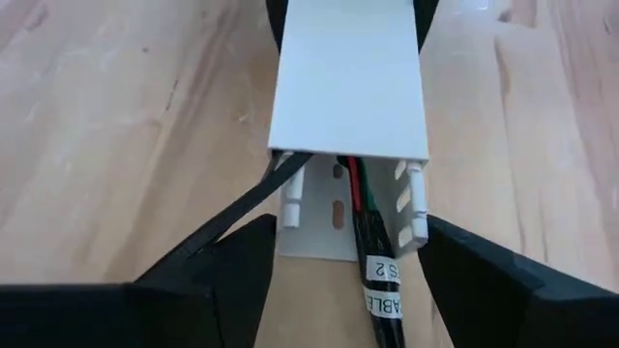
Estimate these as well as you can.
the small white tag at (381, 271) distance from lens: 12.4 centimetres
the small white tag at (381, 271) left-right relation to gripper: right
